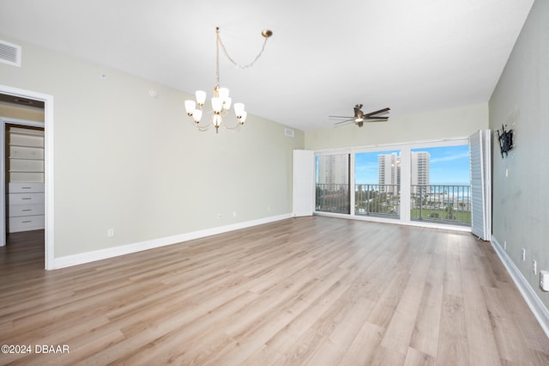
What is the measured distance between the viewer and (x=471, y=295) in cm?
219

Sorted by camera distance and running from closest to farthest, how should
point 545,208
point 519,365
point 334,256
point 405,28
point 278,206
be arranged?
point 519,365, point 545,208, point 405,28, point 334,256, point 278,206

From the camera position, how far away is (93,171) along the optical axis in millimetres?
3141

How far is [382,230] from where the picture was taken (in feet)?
16.4

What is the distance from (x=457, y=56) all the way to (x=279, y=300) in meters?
3.88

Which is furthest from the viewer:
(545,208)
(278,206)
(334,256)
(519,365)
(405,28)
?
(278,206)

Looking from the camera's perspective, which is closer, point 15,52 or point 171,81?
point 15,52

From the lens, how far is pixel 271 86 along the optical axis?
12.9 feet

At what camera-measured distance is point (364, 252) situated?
352 centimetres

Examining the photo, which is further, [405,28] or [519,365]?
[405,28]

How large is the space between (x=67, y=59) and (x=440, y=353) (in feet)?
16.6

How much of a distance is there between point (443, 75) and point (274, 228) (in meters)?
4.34

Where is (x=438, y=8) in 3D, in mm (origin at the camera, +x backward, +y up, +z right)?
(-2102, 1712, 1611)

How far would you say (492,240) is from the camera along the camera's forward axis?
3.93 metres

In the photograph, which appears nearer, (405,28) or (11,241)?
(405,28)

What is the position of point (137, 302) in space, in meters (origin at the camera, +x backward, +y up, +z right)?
(-2.05, -1.15, -1.31)

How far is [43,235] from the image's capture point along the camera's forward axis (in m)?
4.50

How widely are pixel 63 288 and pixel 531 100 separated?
205 inches

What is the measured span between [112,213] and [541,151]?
200 inches

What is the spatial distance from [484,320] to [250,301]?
6.51 feet

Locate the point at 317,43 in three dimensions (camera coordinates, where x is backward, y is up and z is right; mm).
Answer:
(-2672, 1738, 540)

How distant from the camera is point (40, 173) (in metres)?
5.07

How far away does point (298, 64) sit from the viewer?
10.4 feet
